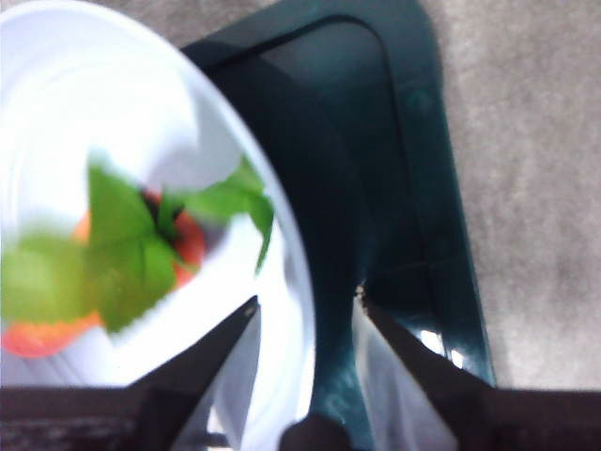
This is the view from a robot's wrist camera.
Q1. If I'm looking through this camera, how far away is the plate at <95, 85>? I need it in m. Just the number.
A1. 0.158

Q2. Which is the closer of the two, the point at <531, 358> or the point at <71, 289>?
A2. point at <71, 289>

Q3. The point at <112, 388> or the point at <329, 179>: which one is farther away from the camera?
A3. point at <329, 179>

